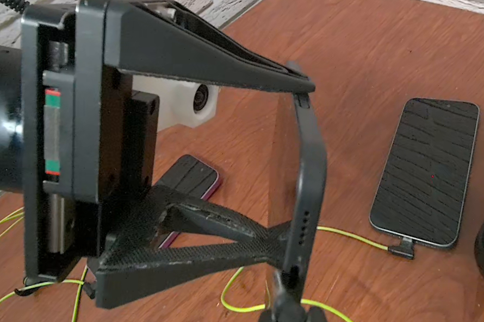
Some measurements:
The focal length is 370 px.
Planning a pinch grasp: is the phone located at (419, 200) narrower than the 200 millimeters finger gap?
Yes.

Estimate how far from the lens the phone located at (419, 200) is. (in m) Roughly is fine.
Maybe 0.30 meters.

